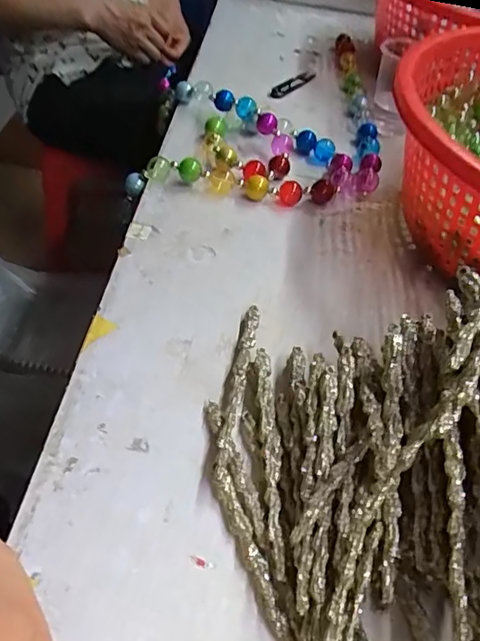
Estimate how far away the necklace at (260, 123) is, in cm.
60.5
